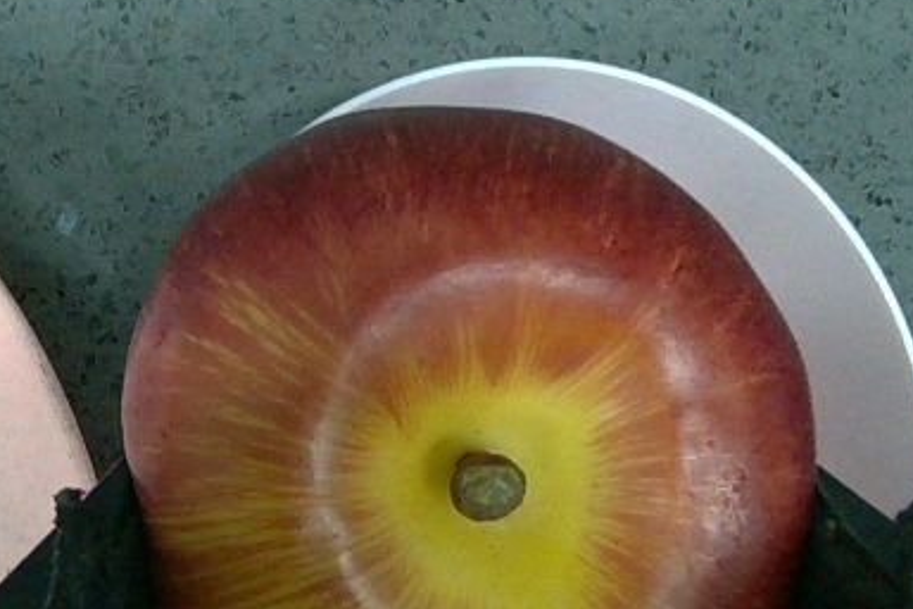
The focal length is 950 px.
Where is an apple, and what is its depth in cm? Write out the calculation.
Pixel: (469, 424)
Edges: (150, 538), (807, 395)
Size in pixels = √((807 - 150)² + (538 - 395)²) = 672 px
Physical size ≈ 6.3 cm
Depth = focal length × physical size / size in pixels = 950 × 6.3 / 672 = 8.9 cm
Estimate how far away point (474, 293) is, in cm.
8.4
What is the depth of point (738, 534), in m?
0.08
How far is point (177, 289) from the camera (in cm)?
8.9
